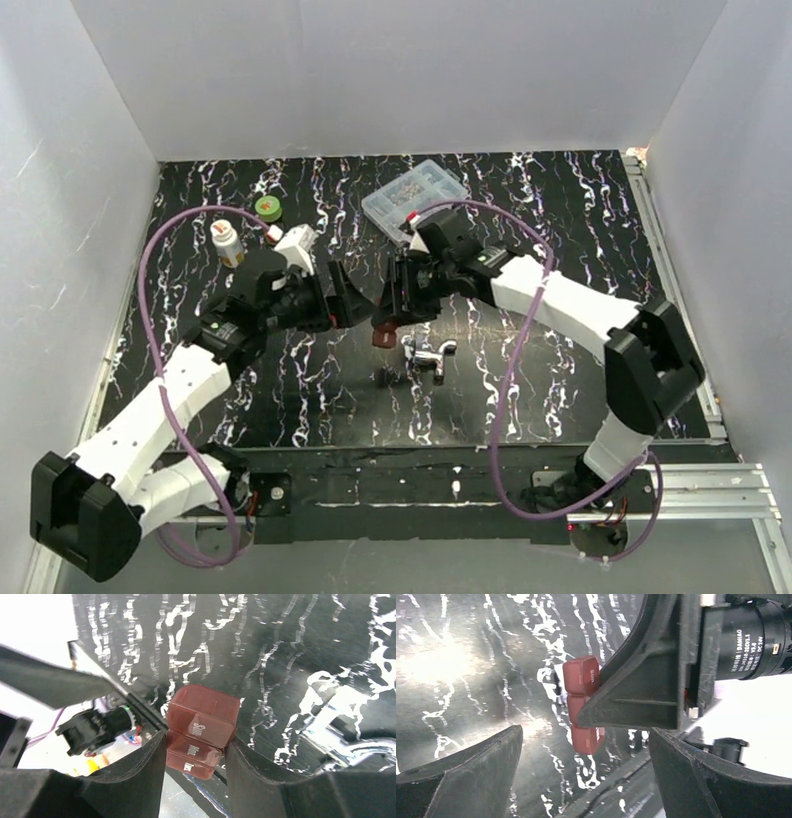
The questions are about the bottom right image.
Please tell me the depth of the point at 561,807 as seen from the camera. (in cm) 34.7 cm
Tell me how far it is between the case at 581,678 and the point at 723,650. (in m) 0.102 m
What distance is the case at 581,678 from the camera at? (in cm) 18.1 cm
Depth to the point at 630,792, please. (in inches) 17.7 in
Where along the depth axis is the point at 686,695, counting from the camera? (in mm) 173 mm
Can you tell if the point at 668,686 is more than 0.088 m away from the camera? Yes
